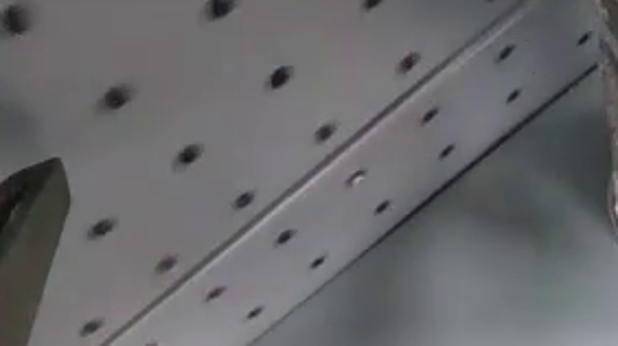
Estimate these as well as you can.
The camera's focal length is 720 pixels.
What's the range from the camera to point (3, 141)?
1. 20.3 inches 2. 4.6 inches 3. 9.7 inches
2

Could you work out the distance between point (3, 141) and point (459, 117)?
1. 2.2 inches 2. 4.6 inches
2

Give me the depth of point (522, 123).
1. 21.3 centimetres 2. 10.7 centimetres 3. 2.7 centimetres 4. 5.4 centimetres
1

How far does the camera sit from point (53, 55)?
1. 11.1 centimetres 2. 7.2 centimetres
1

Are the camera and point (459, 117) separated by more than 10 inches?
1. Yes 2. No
2

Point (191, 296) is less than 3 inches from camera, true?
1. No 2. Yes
1

